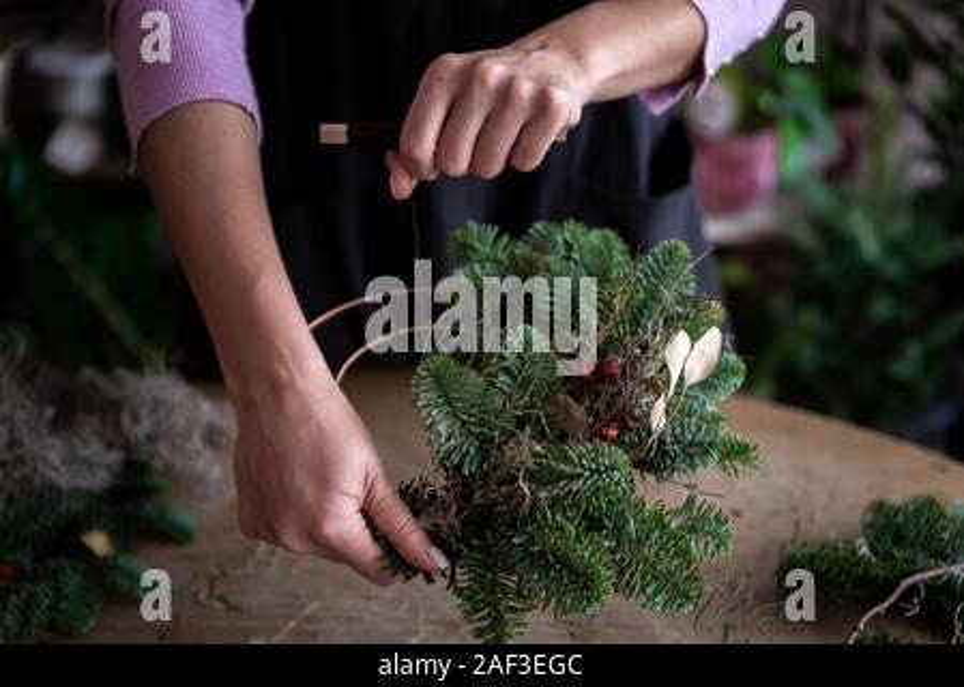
Operator: Looking at this photo, what's the depth of the spruce wreath at 574,436 (cm)? Roughly is fine. Digits only.
Robot: 118
Operator: At what distance from the camera does the white dried seed pod at 703,357 appear (cm)? Roughly is fine. Digits only.
Robot: 121
Operator: Say whether pixel 679,464 is located less than 60 cm from the camera that shot this.
Robot: no
Operator: What distance separates pixel 479,331 from the camera (cm)? Roughly is fine. Digits only.
Robot: 122
Operator: Determine the distance from the spruce wreath at 574,436 to the white dried seed pod at 703,357. Give it in cm. Roughly is fine. Digits only.
Robot: 10
Operator: I want to know how far pixel 514,447 is from the camera. Give it in cm. Roughly is fine. Digits only.
Robot: 117
Operator: Given 250 cm, is pixel 458,426 nearer the camera than that?
Robot: yes
